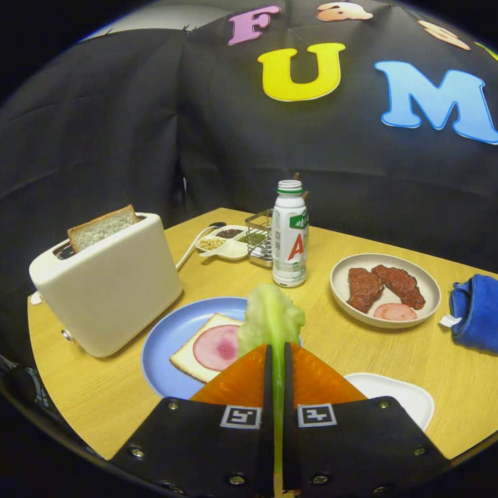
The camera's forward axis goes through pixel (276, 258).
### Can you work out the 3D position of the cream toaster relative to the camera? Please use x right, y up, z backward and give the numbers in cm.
(-21.8, -4.2, -23.2)

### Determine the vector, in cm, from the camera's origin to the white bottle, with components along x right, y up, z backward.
(2.0, 8.2, -34.6)

